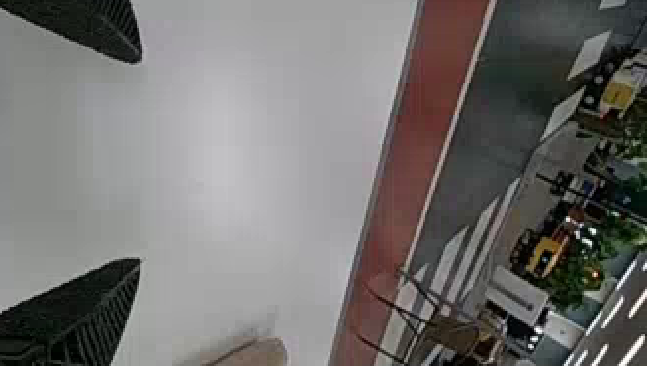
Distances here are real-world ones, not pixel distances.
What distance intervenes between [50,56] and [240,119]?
137mm

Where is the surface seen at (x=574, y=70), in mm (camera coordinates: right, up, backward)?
(3415, 1542, -5854)

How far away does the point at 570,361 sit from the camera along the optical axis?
31.238ft

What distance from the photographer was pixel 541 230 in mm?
9425

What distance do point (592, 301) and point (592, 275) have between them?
2.004 feet

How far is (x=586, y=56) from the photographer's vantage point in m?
6.184

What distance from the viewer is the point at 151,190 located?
28.1 centimetres

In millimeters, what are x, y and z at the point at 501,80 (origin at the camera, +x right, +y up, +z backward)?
(1472, 856, -3558)

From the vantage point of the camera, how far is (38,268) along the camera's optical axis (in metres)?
0.244

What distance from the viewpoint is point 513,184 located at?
6123 millimetres

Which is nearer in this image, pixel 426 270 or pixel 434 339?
pixel 434 339

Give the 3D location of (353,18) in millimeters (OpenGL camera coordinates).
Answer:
(25, 138, -354)

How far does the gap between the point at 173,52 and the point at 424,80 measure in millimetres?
2350

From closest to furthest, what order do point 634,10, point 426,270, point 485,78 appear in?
point 485,78 → point 426,270 → point 634,10

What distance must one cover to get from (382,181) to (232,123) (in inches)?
93.65

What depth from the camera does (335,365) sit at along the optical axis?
12.215 ft

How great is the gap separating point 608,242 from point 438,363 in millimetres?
5077

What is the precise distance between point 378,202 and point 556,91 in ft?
13.540

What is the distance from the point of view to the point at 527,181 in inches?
255.80

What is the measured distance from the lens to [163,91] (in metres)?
0.252

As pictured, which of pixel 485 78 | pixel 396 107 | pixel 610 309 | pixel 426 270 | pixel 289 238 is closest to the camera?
pixel 289 238

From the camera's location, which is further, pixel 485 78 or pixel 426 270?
pixel 426 270

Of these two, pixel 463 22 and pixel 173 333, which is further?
pixel 463 22
